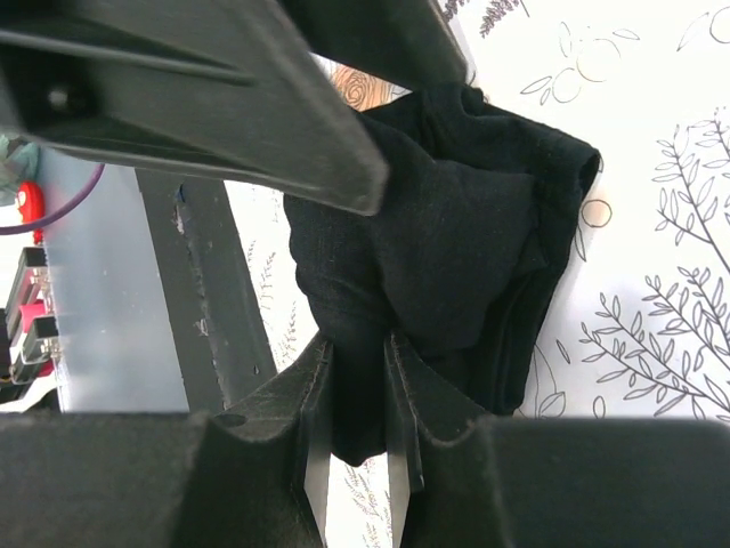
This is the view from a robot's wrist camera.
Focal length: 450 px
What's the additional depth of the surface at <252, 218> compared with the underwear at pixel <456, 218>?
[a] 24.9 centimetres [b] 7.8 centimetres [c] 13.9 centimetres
c
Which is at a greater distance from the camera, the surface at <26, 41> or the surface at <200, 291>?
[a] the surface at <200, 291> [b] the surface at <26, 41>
a
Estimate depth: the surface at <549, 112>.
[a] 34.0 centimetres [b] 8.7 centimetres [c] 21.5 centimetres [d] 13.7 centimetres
d
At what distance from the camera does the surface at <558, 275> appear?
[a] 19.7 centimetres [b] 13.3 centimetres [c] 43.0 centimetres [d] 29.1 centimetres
b
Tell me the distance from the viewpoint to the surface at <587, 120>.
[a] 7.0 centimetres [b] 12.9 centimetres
b
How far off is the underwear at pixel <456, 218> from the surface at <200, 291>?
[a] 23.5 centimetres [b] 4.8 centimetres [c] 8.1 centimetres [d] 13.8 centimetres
a
